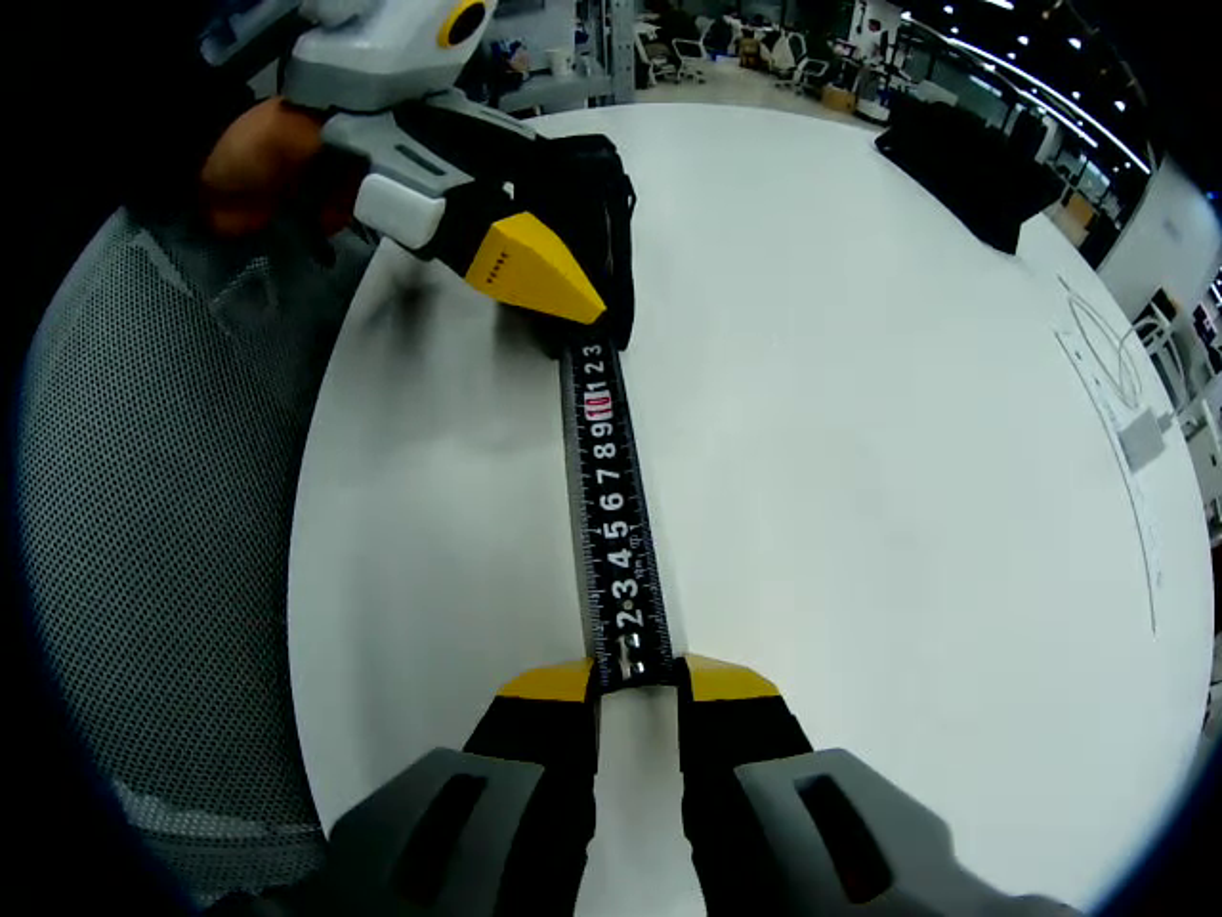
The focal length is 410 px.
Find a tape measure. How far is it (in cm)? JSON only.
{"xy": [617, 572], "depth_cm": 12.4}
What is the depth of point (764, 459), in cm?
15.3
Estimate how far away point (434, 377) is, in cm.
17.8
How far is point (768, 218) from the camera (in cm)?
22.7
